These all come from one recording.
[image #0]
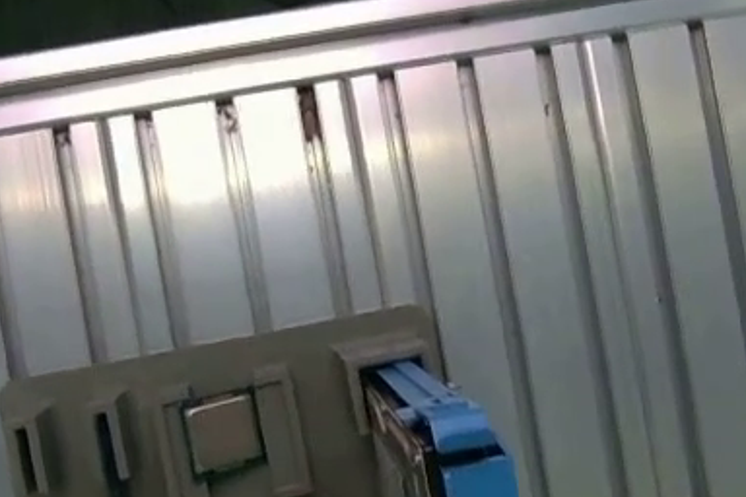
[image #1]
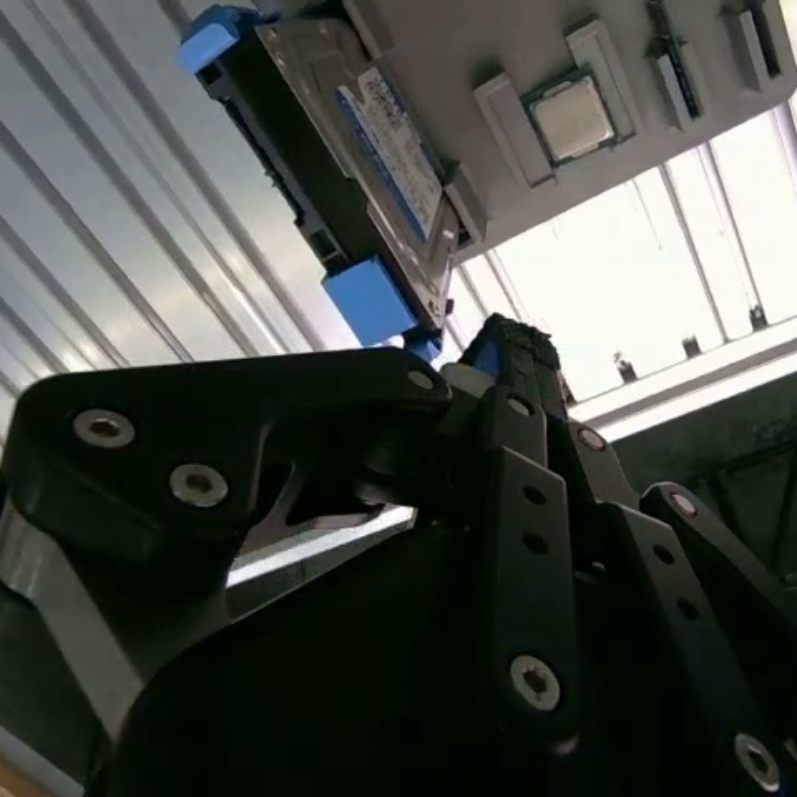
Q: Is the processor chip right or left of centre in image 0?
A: Left
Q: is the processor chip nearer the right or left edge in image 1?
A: Right
